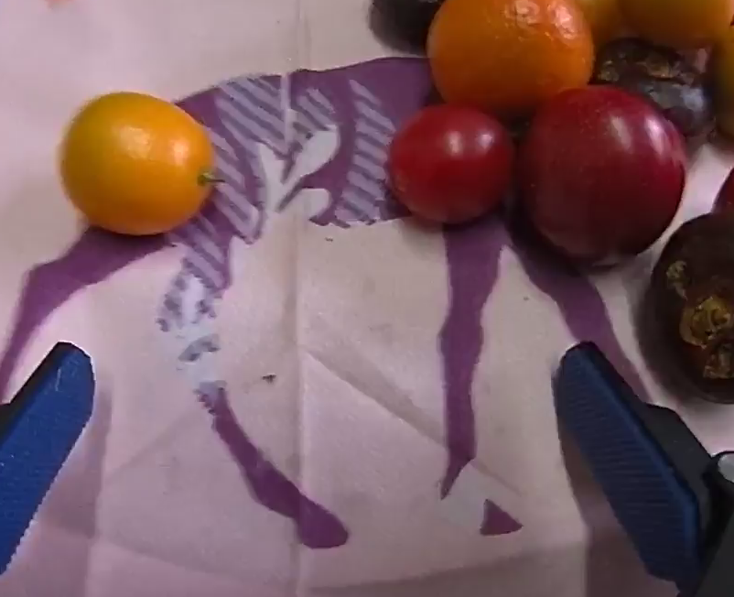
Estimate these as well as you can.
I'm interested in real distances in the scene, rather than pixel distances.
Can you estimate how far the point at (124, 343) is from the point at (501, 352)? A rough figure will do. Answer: about 9 centimetres
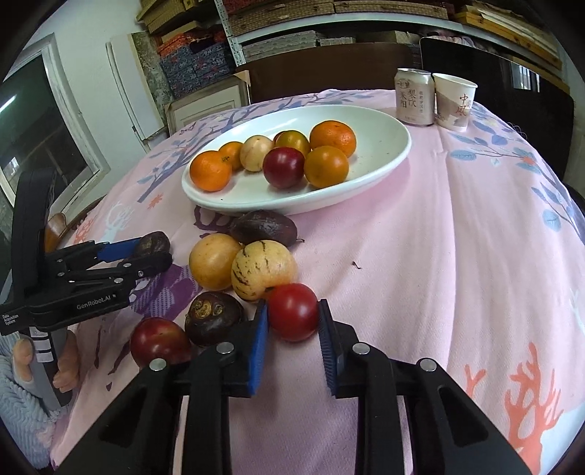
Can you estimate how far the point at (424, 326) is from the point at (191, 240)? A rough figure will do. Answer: about 20 centimetres
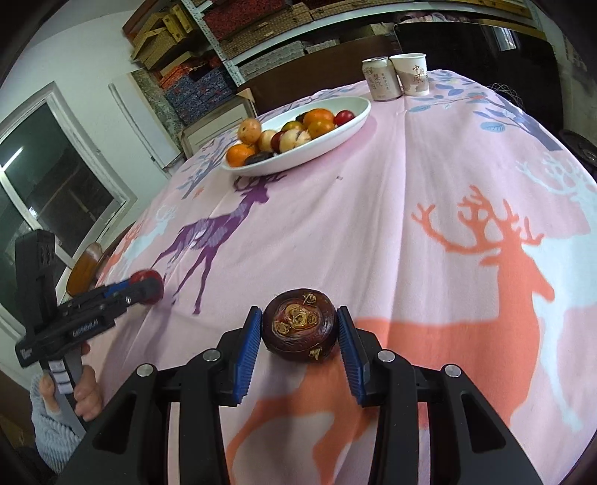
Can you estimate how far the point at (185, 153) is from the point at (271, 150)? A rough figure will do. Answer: about 145 centimetres
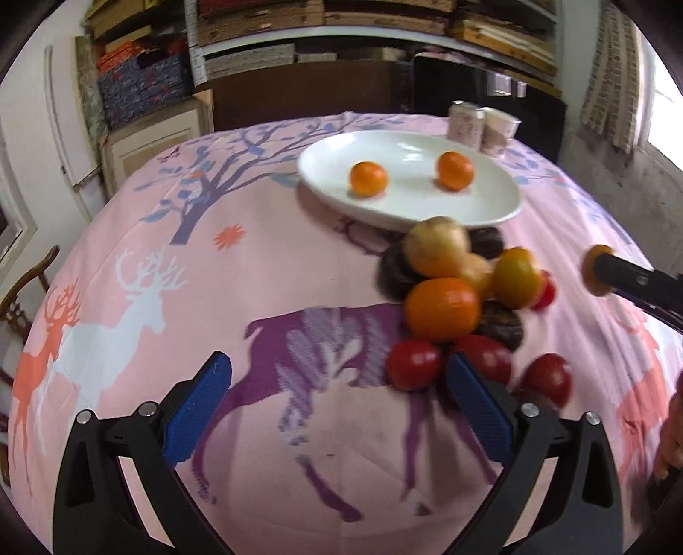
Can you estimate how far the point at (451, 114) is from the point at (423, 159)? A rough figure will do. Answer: about 14 centimetres
